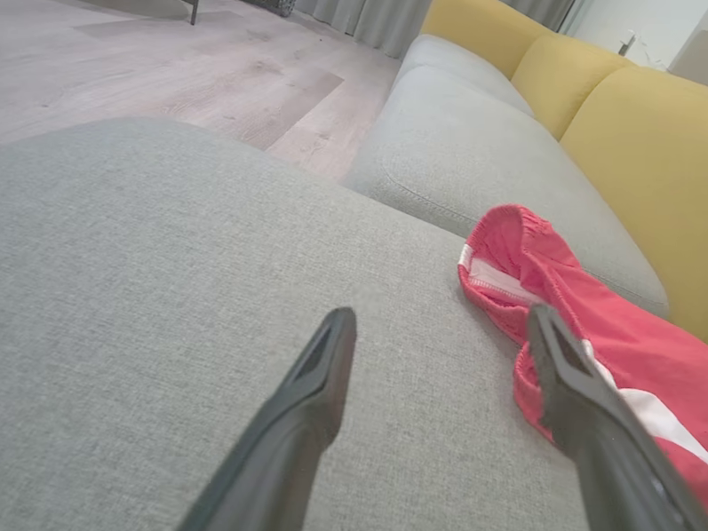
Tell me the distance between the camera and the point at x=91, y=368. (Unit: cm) 20.0
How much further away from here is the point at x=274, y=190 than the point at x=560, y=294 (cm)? 9.1
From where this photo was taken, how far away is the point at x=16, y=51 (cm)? 124.8
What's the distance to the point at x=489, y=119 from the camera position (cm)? 101.9
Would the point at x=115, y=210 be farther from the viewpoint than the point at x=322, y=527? Yes
